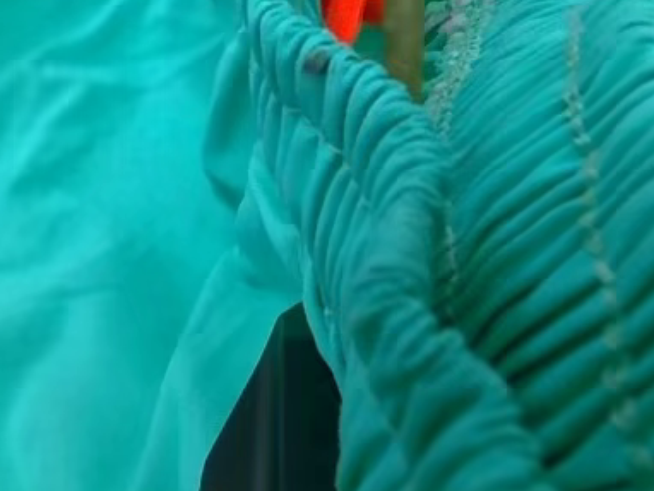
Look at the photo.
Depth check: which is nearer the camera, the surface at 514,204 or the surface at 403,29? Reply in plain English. Out of the surface at 514,204 and the surface at 403,29, closest to the camera is the surface at 514,204.
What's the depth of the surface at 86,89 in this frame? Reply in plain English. Along the camera's viewing axis, the surface at 86,89 is 16.9 cm out.
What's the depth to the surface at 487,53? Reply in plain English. The surface at 487,53 appears at a camera distance of 8.3 cm.
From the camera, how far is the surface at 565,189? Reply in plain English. The estimated depth of the surface at 565,189 from the camera is 6.5 cm.
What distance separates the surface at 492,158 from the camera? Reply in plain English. From the lens, the surface at 492,158 is about 6.9 cm away.
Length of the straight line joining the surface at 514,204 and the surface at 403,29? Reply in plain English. The surface at 514,204 and the surface at 403,29 sit about 3.3 cm from each other.
